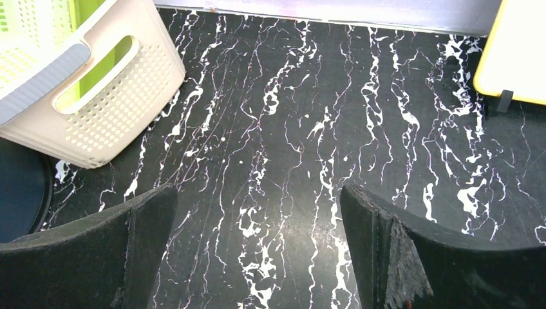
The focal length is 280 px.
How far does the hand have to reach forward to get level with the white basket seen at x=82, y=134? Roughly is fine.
Around 0.17 metres forward.
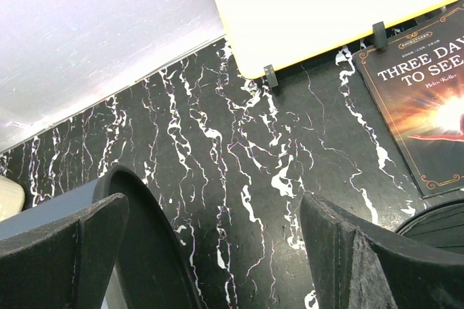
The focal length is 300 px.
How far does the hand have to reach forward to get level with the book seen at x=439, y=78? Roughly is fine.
Around 0.21 metres forward.
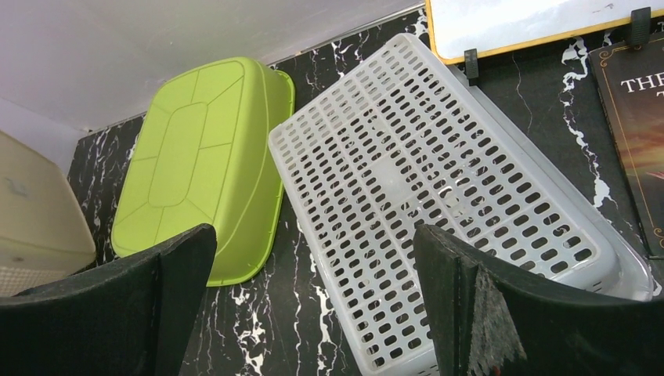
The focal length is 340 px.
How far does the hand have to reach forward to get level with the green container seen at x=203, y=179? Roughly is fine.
Around 0.22 metres forward.
